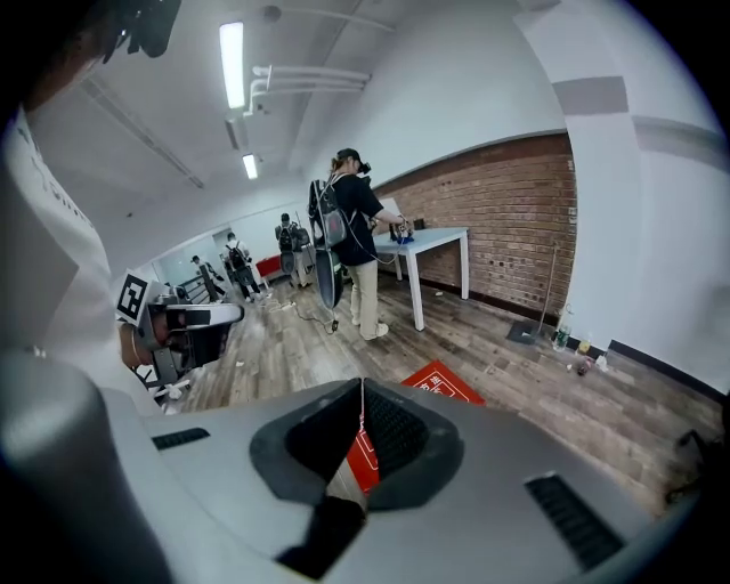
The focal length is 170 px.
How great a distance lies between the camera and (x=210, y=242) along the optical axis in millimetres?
3972

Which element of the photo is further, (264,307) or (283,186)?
(283,186)

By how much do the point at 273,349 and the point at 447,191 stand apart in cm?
238.2

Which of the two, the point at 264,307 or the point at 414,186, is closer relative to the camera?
the point at 414,186

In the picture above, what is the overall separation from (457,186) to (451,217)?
0.30 metres

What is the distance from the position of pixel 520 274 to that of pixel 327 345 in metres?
1.80

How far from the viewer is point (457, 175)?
1266mm

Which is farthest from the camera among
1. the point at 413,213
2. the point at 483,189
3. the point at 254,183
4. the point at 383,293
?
the point at 254,183

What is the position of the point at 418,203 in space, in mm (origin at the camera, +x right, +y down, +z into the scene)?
(619, -1062, 1805)

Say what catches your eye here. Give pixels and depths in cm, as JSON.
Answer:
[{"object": "box", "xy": [444, 383], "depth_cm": 42.6}]

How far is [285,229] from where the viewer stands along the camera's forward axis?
2995 millimetres

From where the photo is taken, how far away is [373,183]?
6.929 ft

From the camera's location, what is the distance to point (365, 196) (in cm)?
98.1

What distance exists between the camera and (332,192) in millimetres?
970

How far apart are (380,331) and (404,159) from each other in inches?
70.23

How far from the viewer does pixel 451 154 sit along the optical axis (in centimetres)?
112.1

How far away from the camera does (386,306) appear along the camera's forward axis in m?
1.98

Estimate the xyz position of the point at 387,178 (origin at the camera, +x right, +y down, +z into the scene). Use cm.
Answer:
(28.4, -143.6, 187.0)
